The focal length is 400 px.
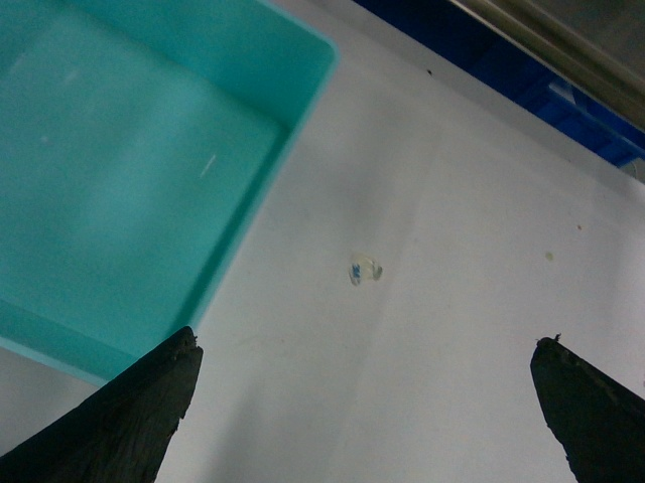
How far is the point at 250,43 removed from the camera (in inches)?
11.44

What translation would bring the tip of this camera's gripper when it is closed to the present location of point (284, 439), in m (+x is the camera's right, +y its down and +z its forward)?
(-0.041, 0.106, 0.176)

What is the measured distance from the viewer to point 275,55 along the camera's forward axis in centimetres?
29.0

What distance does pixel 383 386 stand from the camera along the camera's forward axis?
31.0 centimetres

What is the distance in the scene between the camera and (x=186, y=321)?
0.28 meters

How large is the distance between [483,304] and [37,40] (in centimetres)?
41.6

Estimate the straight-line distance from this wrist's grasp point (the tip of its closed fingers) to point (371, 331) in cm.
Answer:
22.3

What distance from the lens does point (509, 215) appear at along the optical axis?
1.321 feet

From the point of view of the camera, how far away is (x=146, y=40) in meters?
0.33

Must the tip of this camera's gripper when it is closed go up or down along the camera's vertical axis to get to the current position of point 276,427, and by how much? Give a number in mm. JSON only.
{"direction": "down", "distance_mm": 98}

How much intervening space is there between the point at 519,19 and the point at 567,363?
1.165ft

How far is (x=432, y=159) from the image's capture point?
1.285 feet

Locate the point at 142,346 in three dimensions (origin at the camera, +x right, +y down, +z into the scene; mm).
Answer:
(-125, 63, 267)

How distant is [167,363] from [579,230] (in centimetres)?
45.9

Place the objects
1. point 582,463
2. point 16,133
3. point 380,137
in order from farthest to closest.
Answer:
point 380,137 > point 16,133 > point 582,463

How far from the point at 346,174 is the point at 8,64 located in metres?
0.26

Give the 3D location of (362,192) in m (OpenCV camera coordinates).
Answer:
(0.028, -0.052, 0.354)

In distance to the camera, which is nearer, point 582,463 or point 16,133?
point 582,463

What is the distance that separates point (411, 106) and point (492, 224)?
0.468ft

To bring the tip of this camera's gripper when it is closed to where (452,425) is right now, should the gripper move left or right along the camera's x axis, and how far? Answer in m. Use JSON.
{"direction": "right", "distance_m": 0.087}

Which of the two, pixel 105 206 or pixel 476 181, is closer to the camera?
pixel 105 206

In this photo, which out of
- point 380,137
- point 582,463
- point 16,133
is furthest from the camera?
point 380,137

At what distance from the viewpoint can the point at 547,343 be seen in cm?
9.8

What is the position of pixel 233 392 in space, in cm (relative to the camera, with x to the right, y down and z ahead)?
(-6.6, 9.6, 27.4)

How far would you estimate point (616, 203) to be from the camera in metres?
0.46

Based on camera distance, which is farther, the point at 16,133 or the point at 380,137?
the point at 380,137

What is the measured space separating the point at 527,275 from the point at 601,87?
18.3 centimetres
